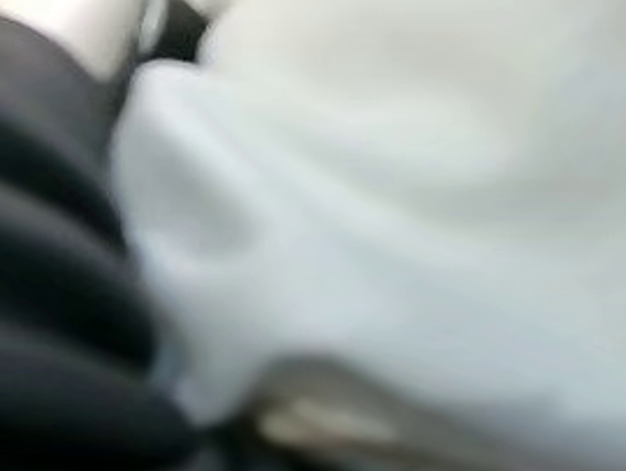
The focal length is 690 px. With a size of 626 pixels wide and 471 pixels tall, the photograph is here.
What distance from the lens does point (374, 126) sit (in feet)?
0.279

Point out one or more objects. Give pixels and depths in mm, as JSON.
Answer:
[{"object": "white cloth", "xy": [580, 138], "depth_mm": 81}]

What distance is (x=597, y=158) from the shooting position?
0.081m

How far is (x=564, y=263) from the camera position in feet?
0.259

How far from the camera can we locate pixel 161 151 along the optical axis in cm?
8.0

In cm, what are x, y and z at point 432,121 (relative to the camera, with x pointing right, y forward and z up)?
(1.5, 8.4, 1.4)

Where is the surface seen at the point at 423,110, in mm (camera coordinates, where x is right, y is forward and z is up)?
(14, 85, 16)

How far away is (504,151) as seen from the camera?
0.268ft

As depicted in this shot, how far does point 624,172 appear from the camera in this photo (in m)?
0.080

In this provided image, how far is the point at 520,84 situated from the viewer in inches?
3.28

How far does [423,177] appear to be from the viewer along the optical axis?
3.21 inches
